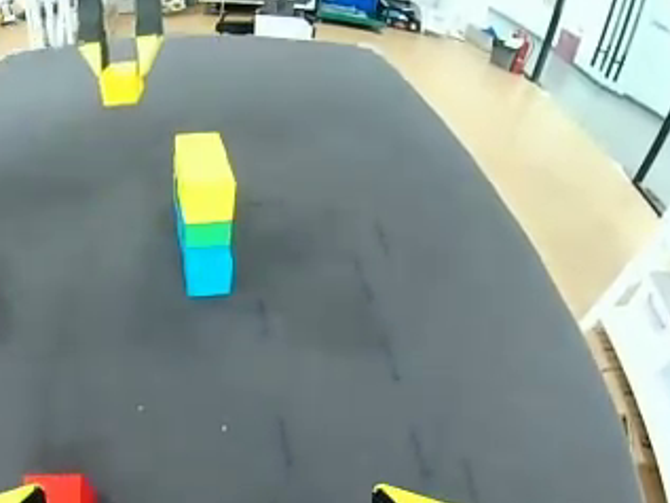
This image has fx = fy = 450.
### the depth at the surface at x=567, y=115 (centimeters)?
361.6 cm

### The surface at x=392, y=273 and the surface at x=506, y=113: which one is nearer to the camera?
The surface at x=392, y=273

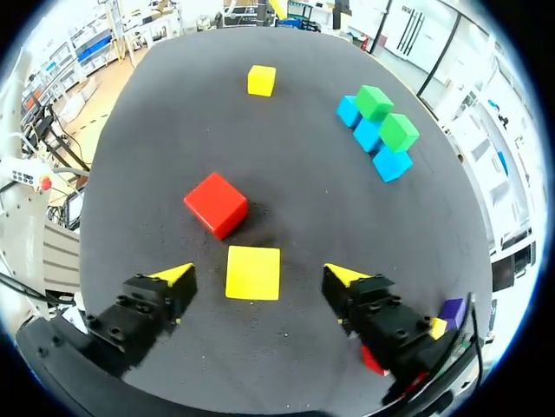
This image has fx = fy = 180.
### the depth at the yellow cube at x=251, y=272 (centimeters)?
9.3 cm

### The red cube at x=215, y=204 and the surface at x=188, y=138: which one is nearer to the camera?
The red cube at x=215, y=204

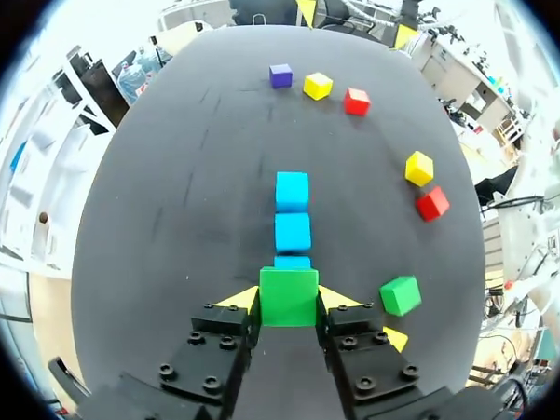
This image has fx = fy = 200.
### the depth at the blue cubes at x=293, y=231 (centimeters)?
16.9 cm

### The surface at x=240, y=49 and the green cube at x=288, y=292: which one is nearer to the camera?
The green cube at x=288, y=292

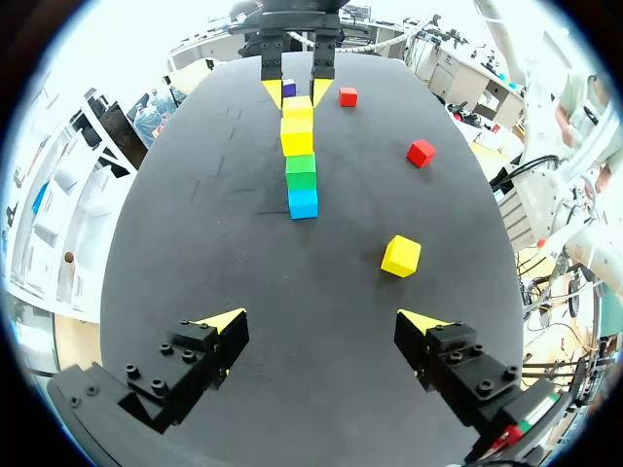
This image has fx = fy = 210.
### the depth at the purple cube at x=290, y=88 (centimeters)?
32.9 cm

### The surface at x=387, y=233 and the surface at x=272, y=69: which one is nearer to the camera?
The surface at x=272, y=69

